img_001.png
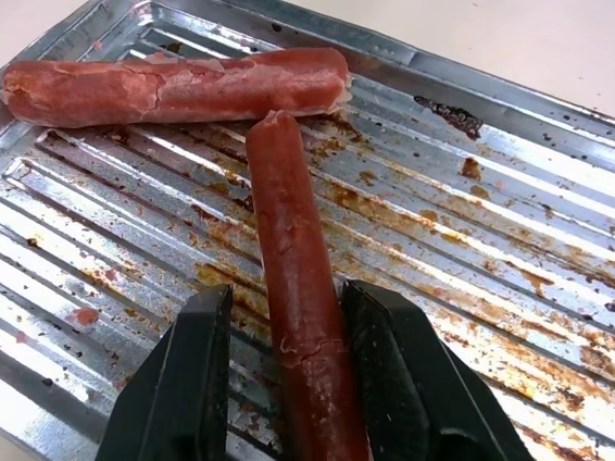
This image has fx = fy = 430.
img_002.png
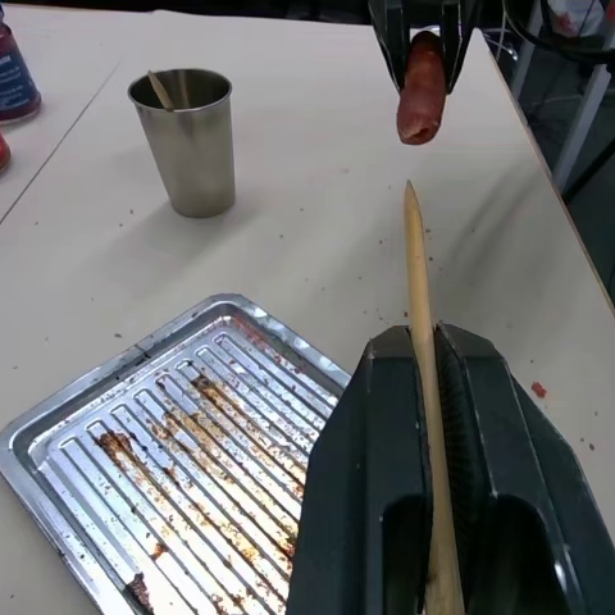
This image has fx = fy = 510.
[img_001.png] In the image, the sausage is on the left.
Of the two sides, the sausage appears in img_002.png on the right.
